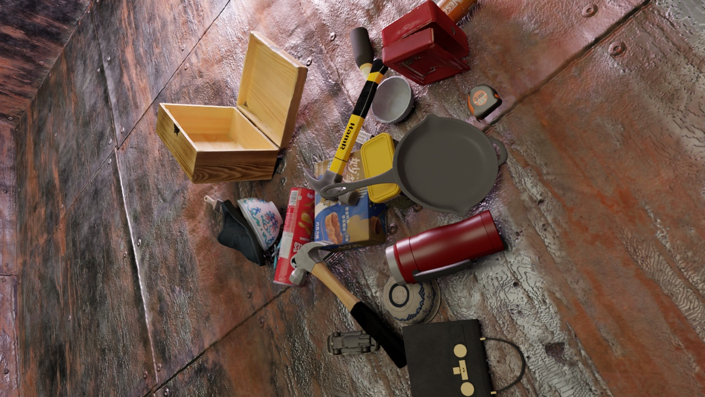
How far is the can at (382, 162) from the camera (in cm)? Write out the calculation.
Opposite edges: (381, 133), (403, 209)
True span across the view ≈ 16.3 cm
Apparent span = √((403 − 381)² + (209 − 133)²) = 79 px
Focal length ≈ 510 px
Depth = focal length × true span / apparent span = 510 × 16.3 / 79 = 105.2 cm
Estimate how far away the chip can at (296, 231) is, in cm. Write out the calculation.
Opposite edges: (307, 188), (285, 285)
True span across the view ≈ 23.8 cm
Apparent span = √((307 − 285)² + (285 − 188)²) = 99 px
Depth = focal length × true span / apparent span = 510 × 23.8 / 99 = 122.6 cm
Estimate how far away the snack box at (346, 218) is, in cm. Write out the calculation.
Opposite edges: (353, 152), (352, 248)
True span across the view ≈ 21.3 cm
Apparent span = √((353 − 352)² + (248 − 152)²) = 96 px
Depth = focal length × true span / apparent span = 510 × 21.3 / 96 = 113.2 cm
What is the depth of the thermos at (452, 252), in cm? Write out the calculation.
Opposite edges: (389, 268), (498, 232)
True span across the view ≈ 20.6 cm
Apparent span = √((498 − 389)² + (268 − 232)²) = 115 px
Depth = focal length × true span / apparent span = 510 × 20.6 / 115 = 91.4 cm
